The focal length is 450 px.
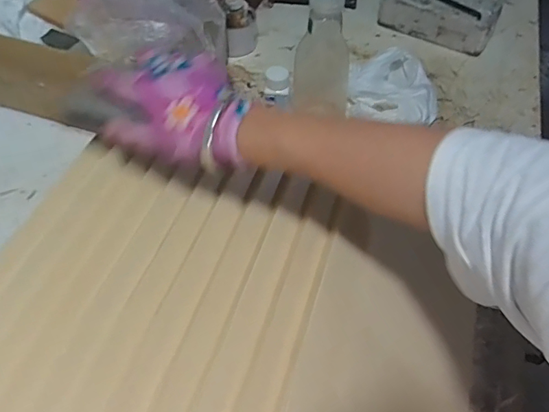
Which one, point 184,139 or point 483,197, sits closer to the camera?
point 483,197

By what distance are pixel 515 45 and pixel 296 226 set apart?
0.679 m

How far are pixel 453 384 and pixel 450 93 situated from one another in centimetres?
51.3

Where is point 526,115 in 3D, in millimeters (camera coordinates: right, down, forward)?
(414, -150, 719)

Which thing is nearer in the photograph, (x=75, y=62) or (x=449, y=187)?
(x=449, y=187)

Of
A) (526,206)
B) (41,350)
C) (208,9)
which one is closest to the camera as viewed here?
(526,206)

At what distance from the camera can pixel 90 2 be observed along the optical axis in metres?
0.622

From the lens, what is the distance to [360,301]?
399 millimetres

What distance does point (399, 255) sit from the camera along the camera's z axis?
1.475ft

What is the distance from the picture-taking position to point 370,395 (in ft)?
1.225

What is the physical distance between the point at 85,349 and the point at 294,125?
0.795 ft

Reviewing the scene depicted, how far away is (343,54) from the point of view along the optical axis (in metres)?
0.575

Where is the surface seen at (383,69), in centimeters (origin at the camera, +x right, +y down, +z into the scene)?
(17.8, -22.2, 72.8)

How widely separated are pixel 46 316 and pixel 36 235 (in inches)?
3.13

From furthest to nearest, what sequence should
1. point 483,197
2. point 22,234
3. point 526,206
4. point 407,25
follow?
point 407,25 > point 22,234 > point 483,197 > point 526,206

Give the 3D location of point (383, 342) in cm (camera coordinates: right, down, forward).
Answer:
(9.8, 12.3, 39.6)

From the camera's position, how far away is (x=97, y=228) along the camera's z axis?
0.425 metres

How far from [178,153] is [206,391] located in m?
0.187

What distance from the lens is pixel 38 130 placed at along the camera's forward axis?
0.658 m

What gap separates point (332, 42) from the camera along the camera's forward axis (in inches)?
22.17

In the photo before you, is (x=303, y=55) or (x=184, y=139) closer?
(x=184, y=139)

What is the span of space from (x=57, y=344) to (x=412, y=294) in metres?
0.319

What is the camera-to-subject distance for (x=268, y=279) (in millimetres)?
395
